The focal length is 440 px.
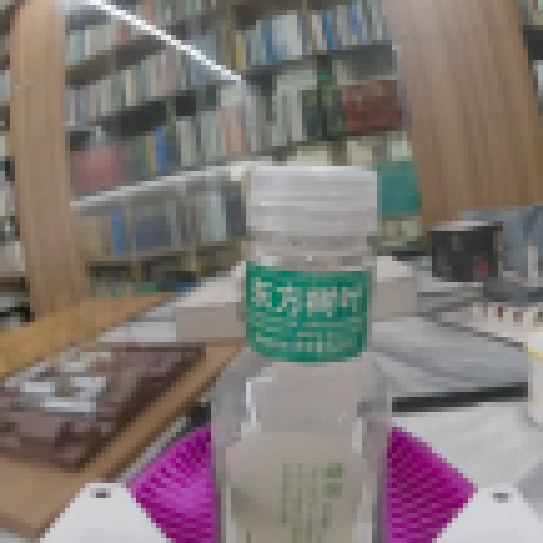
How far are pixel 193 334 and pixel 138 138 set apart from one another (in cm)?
207.8

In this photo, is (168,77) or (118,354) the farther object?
(168,77)

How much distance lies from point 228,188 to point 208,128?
0.39m

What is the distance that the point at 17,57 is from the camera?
2861 mm

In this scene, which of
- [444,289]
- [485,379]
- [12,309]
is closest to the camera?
[485,379]

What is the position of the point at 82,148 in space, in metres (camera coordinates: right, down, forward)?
(-1.338, -0.848, 2.809)

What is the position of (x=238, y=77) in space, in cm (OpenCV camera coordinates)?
(-20.5, -113.1, 240.6)

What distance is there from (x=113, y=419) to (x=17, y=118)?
3.35 metres

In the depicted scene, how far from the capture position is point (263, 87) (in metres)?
2.38

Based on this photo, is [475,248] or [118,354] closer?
[475,248]

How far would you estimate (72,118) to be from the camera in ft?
9.15

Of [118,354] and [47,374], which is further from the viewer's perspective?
[118,354]

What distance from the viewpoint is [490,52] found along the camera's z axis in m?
1.95

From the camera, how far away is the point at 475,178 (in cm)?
210.7

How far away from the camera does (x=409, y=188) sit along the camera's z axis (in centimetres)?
222.6

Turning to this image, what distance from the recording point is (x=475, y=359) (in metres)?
0.61

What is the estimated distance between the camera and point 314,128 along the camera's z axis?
232.8 centimetres

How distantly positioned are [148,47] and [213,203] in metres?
1.15

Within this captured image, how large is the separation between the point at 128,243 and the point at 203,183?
2.262 feet

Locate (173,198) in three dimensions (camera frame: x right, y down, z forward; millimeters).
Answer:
(-613, -448, 2666)

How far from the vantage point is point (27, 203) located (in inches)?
120.06

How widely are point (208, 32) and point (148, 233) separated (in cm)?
132.9

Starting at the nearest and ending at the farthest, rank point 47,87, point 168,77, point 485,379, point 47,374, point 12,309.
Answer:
point 485,379 → point 47,374 → point 12,309 → point 168,77 → point 47,87
